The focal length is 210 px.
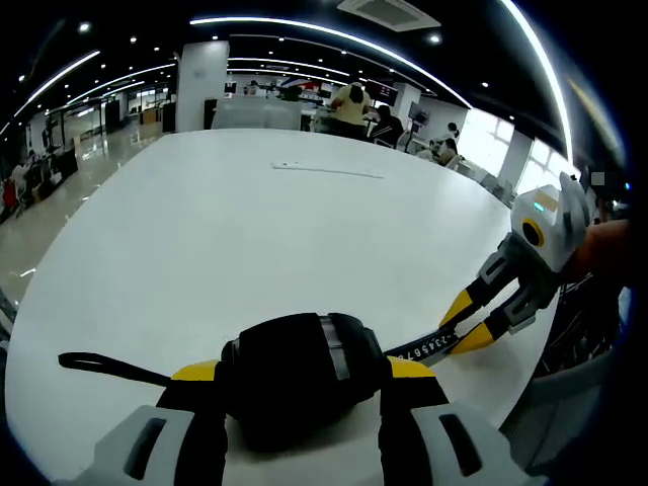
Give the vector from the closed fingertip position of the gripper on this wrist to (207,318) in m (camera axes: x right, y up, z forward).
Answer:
(-0.095, 0.006, 0.051)

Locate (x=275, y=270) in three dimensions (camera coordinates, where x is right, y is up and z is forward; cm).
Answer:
(-3.9, -1.4, 22.4)

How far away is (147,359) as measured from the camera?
0.398ft

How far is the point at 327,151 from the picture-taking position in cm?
67.2

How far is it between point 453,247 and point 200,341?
1.363 ft

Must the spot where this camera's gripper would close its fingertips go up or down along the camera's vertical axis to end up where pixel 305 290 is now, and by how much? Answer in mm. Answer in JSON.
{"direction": "up", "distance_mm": 27}

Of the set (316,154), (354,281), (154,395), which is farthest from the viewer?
(316,154)

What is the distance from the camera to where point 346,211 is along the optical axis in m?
0.355

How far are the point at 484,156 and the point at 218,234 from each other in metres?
6.483

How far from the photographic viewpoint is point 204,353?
0.467ft

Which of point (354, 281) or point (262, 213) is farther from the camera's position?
point (262, 213)

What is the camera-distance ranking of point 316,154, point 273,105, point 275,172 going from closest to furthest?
point 275,172, point 316,154, point 273,105

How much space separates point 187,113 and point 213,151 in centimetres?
508.5

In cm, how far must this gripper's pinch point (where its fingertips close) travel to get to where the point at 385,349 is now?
8.8

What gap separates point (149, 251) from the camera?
0.205 metres

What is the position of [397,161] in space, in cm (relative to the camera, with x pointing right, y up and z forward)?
(37.3, 42.5, 82.7)

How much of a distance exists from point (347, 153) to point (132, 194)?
2.237 ft

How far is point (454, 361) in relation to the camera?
16.8 cm

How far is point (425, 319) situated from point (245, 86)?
676.7cm

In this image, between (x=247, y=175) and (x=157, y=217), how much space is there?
0.206 metres

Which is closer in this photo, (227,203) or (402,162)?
(227,203)

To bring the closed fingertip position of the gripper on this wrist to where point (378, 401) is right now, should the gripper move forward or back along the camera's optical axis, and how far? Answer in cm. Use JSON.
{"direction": "forward", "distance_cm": 2.1}

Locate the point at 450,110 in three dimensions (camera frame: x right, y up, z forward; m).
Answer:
(4.216, 4.512, 4.411)

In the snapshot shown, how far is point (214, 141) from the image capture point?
61.4 cm

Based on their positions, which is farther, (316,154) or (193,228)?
(316,154)

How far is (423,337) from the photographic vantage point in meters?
0.180

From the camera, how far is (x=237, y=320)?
17.2 cm
